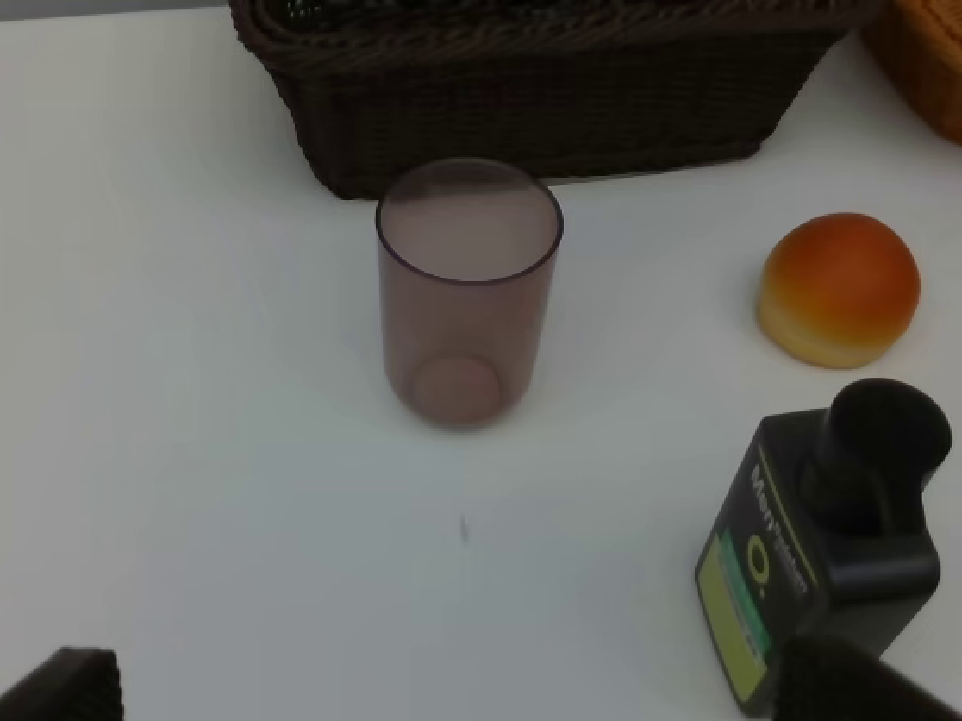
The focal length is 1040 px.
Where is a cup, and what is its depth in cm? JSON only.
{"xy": [466, 290], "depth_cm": 35.4}
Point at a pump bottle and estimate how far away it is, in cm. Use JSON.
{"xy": [824, 544], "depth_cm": 28.3}
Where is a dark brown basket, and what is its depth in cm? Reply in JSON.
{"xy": [549, 104], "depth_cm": 47.9}
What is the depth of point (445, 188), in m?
0.393
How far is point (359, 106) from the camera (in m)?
0.464
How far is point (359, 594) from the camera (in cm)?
38.4
